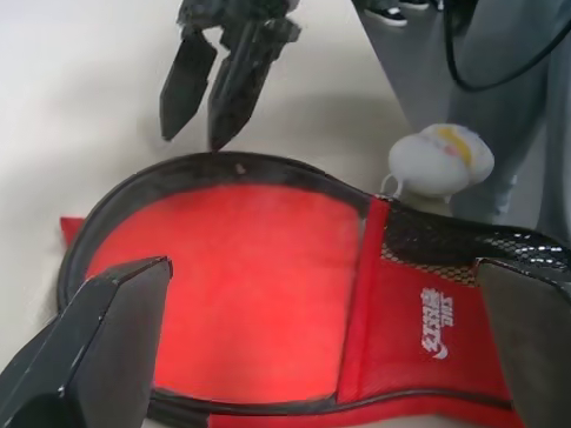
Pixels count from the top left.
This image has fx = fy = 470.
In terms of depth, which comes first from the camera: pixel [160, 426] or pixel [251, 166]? pixel [160, 426]
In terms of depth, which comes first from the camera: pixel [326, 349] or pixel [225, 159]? pixel [326, 349]
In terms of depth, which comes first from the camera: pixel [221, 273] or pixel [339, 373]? pixel [339, 373]
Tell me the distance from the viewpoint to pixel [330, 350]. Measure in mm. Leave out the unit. 209
